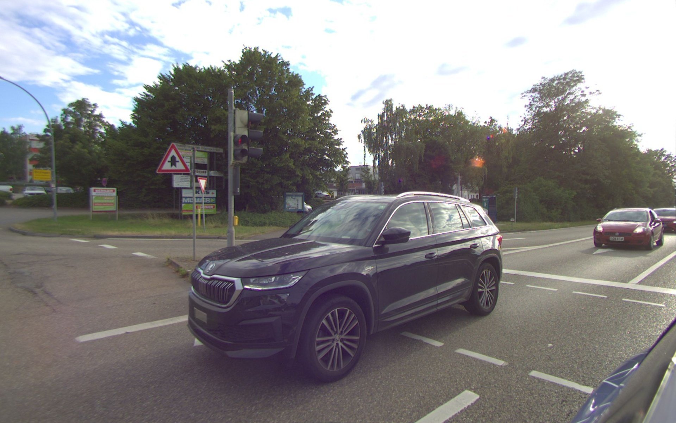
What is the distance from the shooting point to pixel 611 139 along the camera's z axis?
146ft

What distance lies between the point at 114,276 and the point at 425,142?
4358 centimetres

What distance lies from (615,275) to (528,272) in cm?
162

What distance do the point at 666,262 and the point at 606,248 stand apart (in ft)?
10.3

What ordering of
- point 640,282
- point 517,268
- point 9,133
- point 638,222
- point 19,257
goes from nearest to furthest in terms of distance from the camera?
point 640,282 < point 517,268 < point 19,257 < point 638,222 < point 9,133

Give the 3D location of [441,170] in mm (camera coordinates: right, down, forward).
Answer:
(14187, -4752, 46014)

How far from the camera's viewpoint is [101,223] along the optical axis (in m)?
19.9

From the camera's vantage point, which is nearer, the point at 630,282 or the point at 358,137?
the point at 630,282

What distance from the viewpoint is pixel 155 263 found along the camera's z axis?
892 cm

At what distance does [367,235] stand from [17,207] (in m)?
42.6

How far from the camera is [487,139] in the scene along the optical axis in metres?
54.7

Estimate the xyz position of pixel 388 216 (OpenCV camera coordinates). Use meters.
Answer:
(0.58, 0.09, 3.67)

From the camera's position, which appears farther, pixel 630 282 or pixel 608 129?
pixel 608 129

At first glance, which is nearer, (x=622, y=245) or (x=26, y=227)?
(x=622, y=245)

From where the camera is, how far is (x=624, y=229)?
1229 centimetres

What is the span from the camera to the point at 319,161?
29.2m

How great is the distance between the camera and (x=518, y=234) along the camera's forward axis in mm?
18345

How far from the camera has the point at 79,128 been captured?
34859 millimetres

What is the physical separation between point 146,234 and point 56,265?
698 cm

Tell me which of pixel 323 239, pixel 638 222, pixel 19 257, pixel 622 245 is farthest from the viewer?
pixel 622 245

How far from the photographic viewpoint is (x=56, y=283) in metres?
6.93

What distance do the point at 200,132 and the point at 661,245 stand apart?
2619 cm

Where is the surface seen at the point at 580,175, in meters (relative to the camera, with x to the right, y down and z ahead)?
(28.14, -3.58, 39.86)
